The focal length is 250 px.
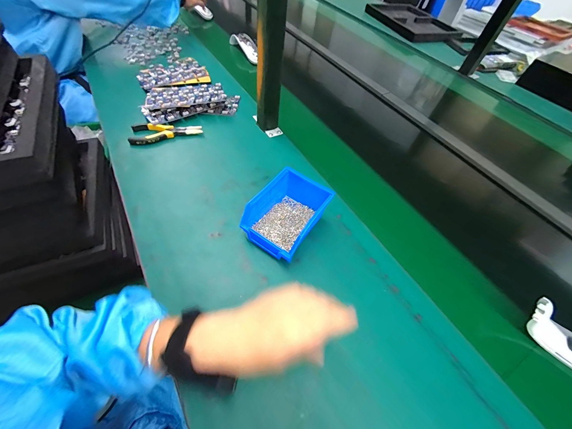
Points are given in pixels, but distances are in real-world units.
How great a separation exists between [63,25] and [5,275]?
71.9 cm

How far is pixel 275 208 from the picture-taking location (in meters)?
0.477

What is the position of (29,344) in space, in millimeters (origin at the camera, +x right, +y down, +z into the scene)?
(-236, 119, 227)

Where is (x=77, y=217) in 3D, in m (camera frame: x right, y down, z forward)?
(-0.348, 0.005, 0.411)

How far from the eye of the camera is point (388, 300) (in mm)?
402

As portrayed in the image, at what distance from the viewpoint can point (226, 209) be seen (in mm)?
478

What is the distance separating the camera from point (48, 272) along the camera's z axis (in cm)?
44.4

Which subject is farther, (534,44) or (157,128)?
(534,44)

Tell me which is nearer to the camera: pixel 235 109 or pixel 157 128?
pixel 157 128

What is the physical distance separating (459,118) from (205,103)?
3.328 feet

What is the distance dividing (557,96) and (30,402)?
139.3 centimetres

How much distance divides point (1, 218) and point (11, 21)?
649mm

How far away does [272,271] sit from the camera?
0.417m

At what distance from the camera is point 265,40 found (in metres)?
0.480

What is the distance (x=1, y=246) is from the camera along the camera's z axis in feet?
1.275

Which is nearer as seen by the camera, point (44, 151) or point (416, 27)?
point (44, 151)

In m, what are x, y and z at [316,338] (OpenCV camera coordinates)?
(0.029, 0.120, 0.238)

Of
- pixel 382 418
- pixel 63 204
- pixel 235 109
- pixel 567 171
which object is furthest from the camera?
pixel 567 171

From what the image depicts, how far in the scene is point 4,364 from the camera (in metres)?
0.216

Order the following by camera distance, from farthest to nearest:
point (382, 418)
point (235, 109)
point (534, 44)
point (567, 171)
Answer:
point (534, 44)
point (567, 171)
point (235, 109)
point (382, 418)

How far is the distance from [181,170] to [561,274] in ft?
5.863

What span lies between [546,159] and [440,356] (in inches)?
36.06

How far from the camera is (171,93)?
63.3 centimetres
